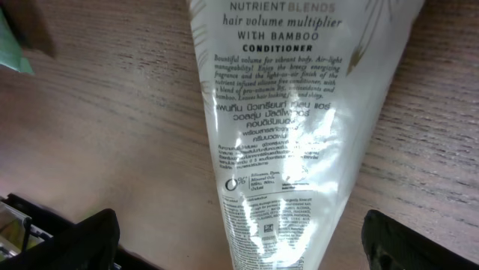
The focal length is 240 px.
Q1. If you stood facing the lens, would the Pantene tube at (x=298, y=57) be on your right compared to the green wipes pack at (x=12, y=59)?
A1. no

Q2. Which is nearer the right edge of the frame, the green wipes pack at (x=12, y=59) or the Pantene tube at (x=298, y=57)?
A2. the Pantene tube

